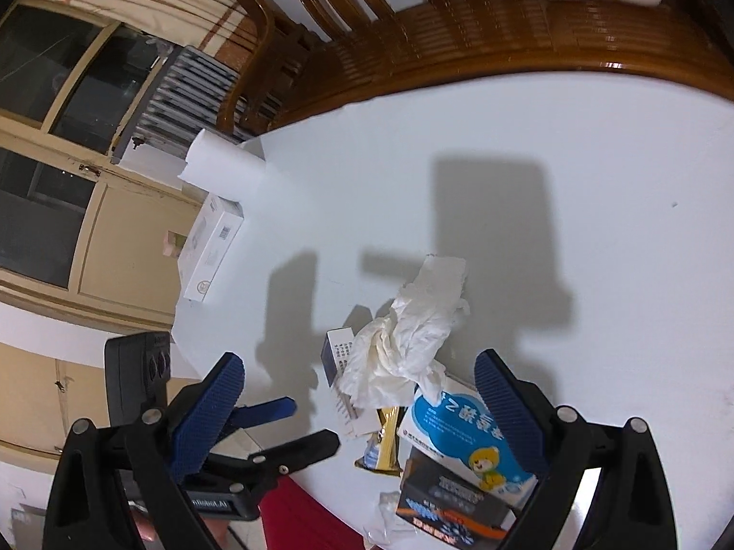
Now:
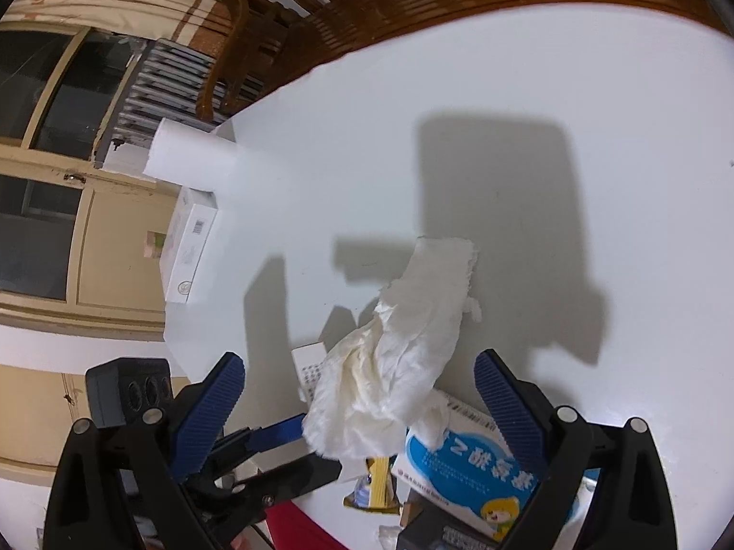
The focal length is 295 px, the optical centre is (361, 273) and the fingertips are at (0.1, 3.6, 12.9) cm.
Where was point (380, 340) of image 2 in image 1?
[397, 324]
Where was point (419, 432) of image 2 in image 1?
[425, 386]
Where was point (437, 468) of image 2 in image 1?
[435, 425]
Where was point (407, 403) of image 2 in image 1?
[418, 364]
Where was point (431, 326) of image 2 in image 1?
[435, 316]
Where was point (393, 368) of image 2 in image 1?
[408, 340]
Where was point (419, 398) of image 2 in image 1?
[425, 361]
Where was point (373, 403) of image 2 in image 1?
[394, 365]
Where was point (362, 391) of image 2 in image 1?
[383, 359]
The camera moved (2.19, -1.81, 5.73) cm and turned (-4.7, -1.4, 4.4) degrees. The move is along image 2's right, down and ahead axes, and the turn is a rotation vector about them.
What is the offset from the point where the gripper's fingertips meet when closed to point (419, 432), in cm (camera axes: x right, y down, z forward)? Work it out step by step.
Match in image 1: (425, 386)
Lens distortion: too large to triangulate
Depth by eye: about 12.6 cm
Right of the camera: about 2.8 cm
Down from the camera: about 7.7 cm
Offset = (right, down, depth) - fingertips = (2.8, 7.7, 12.6) - (0.1, 3.6, 12.9) = (2.7, 4.1, -0.3) cm
Between the fingers? no
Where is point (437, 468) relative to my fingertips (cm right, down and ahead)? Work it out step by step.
Match in image 1: (435, 425)
Lens distortion: too large to triangulate
Depth by eye: about 12.5 cm
Right of the camera: about 3.9 cm
Down from the camera: about 10.2 cm
Offset = (right, down, depth) - fingertips = (3.9, 10.2, 12.5) - (0.1, 3.6, 12.9) = (3.8, 6.6, -0.4) cm
Between the fingers? no
